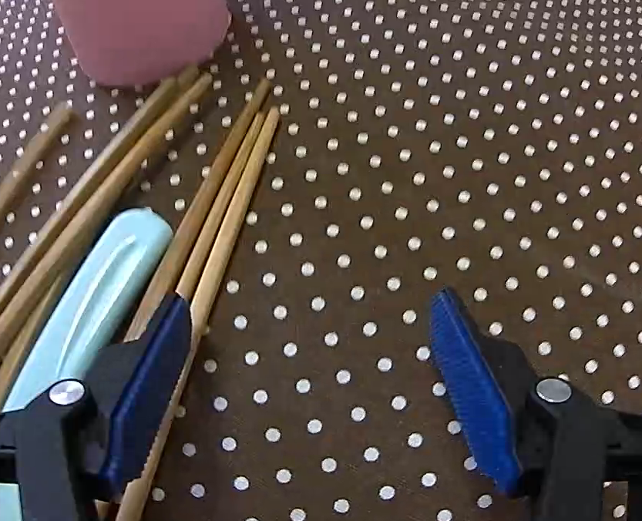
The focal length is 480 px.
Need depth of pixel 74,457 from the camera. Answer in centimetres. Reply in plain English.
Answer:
It's 7 cm away.
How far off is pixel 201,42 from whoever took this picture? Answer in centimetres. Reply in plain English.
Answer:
It's about 19 cm away.
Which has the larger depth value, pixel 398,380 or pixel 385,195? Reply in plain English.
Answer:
Pixel 385,195 is farther.
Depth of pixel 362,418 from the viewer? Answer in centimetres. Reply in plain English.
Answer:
13 cm from the camera.
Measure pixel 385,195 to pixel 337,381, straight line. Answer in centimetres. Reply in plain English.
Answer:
About 7 cm.
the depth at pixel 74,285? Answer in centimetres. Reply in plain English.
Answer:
14 cm or so.
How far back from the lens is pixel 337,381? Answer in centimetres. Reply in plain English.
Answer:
About 13 cm.
